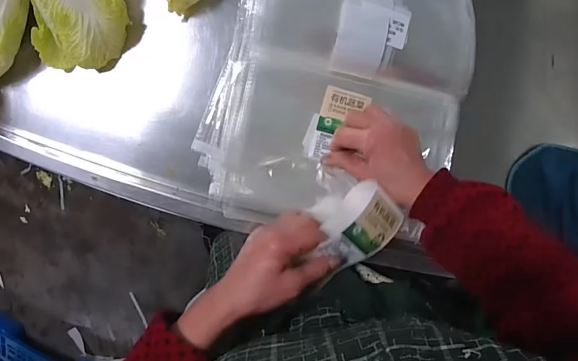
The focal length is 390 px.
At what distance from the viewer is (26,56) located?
444 mm

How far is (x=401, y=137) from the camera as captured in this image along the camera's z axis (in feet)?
1.272

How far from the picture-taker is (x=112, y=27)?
1.277ft

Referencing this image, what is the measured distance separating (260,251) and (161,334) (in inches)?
4.85

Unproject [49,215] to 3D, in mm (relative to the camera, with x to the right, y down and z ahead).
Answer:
(-859, 155, 1206)

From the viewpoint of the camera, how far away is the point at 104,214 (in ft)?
4.002

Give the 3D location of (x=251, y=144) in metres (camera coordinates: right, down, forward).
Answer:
(-0.043, -0.042, 0.447)

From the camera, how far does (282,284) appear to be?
1.115 feet

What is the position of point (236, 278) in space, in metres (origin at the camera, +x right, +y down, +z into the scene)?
(-0.046, 0.090, 0.340)

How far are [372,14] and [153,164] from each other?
1.036 feet

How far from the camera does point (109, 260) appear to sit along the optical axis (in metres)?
1.246

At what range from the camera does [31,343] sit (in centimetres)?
119.6

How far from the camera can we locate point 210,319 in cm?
33.3

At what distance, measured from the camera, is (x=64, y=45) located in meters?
0.384
